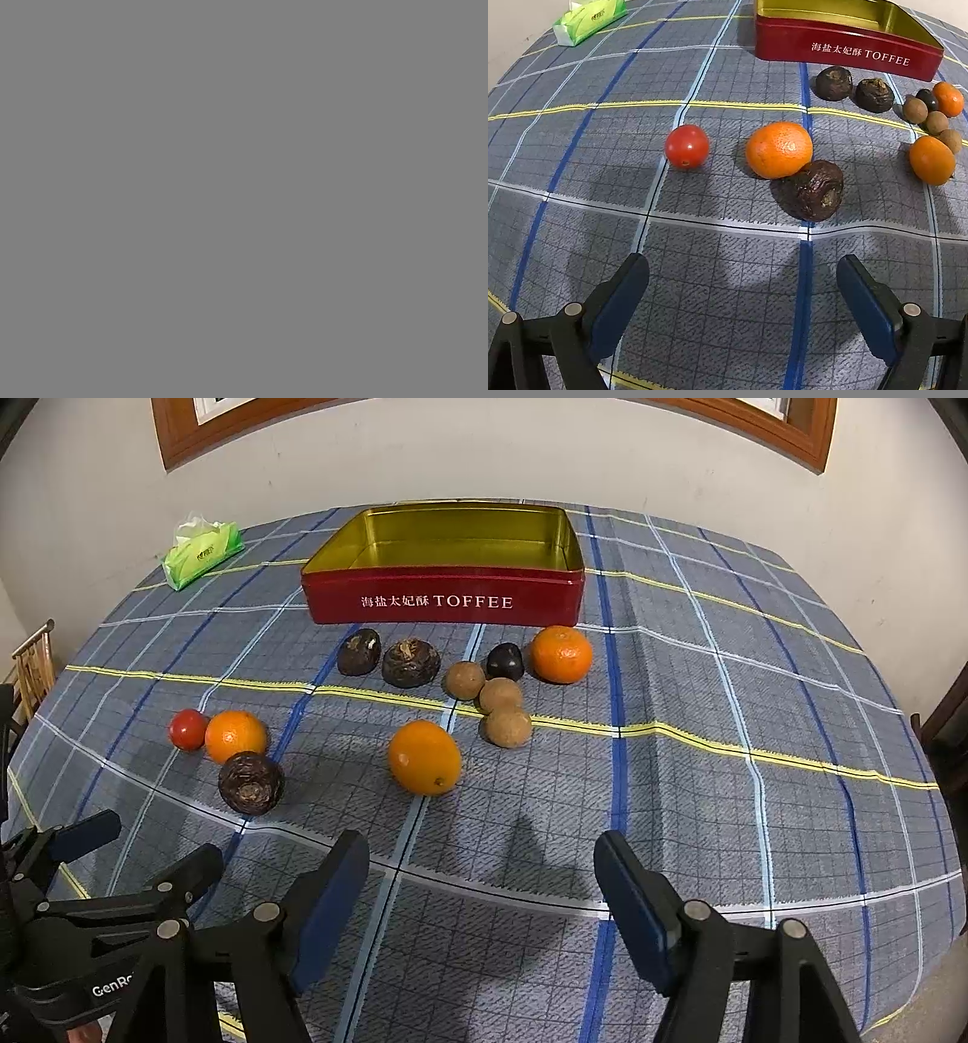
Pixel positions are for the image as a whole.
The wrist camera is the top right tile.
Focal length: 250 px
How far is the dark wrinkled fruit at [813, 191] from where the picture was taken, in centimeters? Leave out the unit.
13.1
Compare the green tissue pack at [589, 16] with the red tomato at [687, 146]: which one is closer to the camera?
red tomato
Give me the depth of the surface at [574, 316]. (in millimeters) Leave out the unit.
65
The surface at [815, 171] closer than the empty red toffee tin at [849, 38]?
Yep.
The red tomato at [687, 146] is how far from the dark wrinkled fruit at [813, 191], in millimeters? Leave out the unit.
83
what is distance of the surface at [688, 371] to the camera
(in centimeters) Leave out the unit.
11.3
